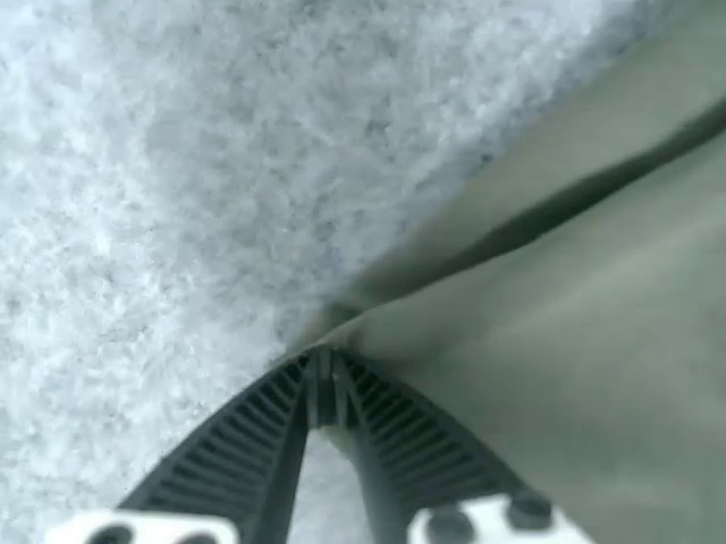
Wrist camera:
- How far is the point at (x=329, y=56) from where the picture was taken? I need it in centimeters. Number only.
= 12.2
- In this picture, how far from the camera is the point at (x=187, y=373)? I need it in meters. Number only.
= 0.143
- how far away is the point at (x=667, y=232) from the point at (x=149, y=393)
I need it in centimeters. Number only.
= 13.7
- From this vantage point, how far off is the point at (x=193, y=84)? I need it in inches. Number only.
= 4.9
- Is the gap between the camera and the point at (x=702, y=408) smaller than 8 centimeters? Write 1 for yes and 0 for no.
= 0
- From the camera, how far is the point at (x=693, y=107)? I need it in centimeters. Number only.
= 10.6
